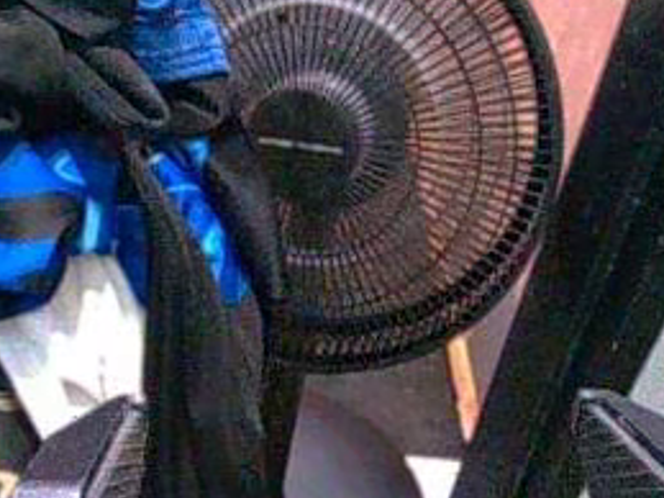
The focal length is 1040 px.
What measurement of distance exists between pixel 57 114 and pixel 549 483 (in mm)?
457

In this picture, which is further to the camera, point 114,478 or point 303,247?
point 303,247

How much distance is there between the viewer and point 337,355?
76.5 cm

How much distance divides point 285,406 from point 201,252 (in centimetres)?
37.8

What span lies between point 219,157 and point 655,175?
0.789 feet

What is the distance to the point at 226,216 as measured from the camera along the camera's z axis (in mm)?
553

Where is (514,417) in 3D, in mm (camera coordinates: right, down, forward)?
(129, 121, 757)

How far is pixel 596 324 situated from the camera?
655 millimetres

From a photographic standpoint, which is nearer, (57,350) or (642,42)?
(57,350)

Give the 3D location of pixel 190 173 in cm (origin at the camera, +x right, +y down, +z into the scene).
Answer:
(-7.4, -3.9, 54.1)

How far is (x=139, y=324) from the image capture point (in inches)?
19.37

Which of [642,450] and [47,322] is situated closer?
[642,450]

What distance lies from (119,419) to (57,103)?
1.014 ft

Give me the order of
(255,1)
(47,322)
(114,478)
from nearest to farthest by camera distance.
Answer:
(114,478), (47,322), (255,1)

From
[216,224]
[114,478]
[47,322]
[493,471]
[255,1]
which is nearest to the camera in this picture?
[114,478]

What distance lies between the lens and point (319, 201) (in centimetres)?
72.6

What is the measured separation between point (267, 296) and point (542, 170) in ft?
0.74

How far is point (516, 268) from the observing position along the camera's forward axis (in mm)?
713

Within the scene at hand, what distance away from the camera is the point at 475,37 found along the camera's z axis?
2.219ft

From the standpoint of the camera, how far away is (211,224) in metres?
0.54

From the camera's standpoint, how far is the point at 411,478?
1.04 meters

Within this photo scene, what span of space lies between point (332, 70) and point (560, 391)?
10.11 inches

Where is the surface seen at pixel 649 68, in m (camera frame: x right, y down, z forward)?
(0.172, -0.098, 0.590)
